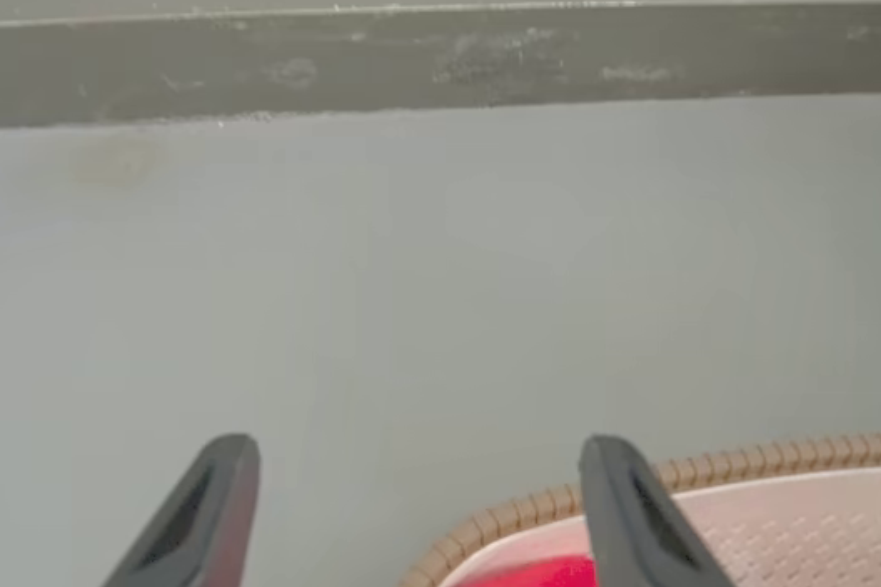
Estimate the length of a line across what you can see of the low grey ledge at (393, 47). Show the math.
Physical size ≈ 6.0 cm
Edges: (392, 10), (396, 107)
Size in the image = sqrt((396 - 392)^2 + (107 - 10)^2) = 97 px
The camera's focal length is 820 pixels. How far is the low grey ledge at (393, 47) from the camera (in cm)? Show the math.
Depth = focal length * physical size / size in the image = 820 * 6.0 / 97 = 50.7 cm
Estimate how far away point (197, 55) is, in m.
0.49
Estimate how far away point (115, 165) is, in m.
0.51
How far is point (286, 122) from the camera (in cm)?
53.1
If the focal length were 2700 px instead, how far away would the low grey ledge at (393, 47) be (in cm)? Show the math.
Depth = focal length * physical size / size in the image = 2700 * 6.0 / 97 = 167.0 cm
